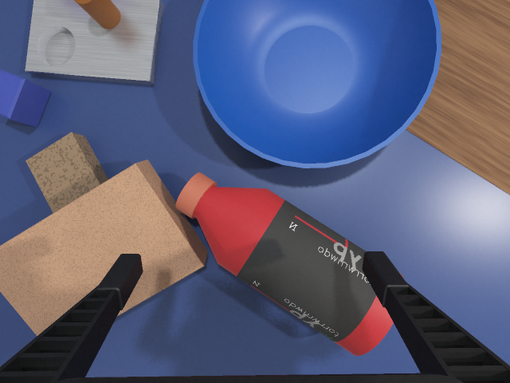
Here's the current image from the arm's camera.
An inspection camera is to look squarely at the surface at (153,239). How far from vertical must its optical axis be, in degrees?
15°.
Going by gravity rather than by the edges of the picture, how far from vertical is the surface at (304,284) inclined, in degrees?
80°.
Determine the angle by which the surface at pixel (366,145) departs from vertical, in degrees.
29°.
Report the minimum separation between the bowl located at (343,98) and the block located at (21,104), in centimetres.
13.3 cm.
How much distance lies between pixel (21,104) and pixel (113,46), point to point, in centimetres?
8.2 cm.
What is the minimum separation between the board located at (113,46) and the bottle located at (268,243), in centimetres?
8.9 cm.
